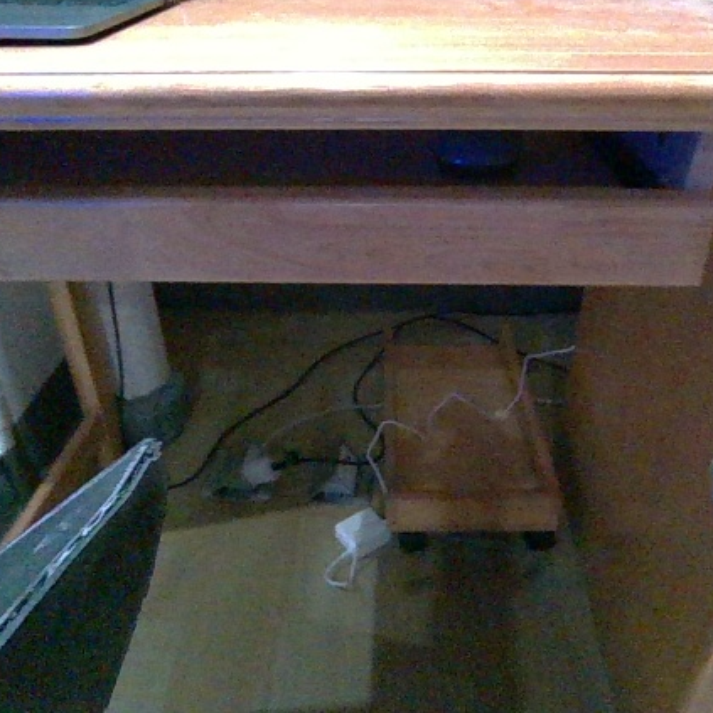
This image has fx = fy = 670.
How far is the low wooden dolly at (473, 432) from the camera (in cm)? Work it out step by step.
True size ≈ 25.2 cm
Edge pixels: (378, 431), (546, 433)
Size in pixels = √((546 − 378)² + (433 − 431)²) = 168 px
Distance = focal length × true size ÷ size in pixels = 670 × 25.2 ÷ 168 = 100.5 cm
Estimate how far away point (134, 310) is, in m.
0.993
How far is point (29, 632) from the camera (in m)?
0.068
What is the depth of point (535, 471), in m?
0.953
